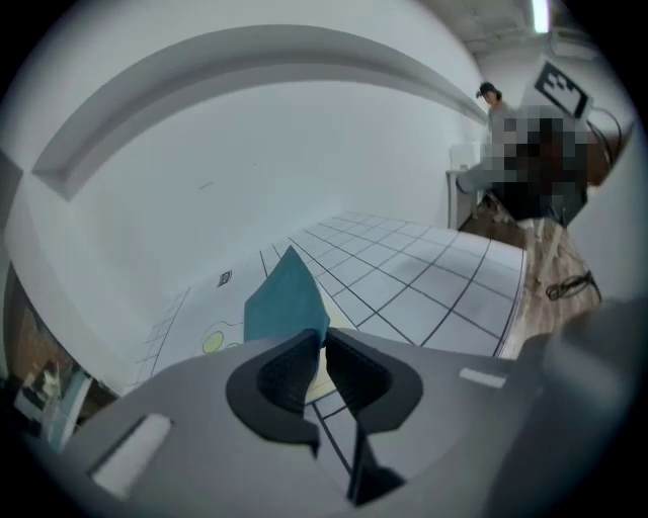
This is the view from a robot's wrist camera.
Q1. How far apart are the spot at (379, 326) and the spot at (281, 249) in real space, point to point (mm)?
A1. 373mm

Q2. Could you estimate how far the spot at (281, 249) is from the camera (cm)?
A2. 46.8cm

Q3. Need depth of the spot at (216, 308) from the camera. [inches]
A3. 11.6in

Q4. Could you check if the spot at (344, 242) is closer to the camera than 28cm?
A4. no

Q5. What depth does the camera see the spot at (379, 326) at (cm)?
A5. 17.0cm

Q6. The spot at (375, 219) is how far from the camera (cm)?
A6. 46.3cm

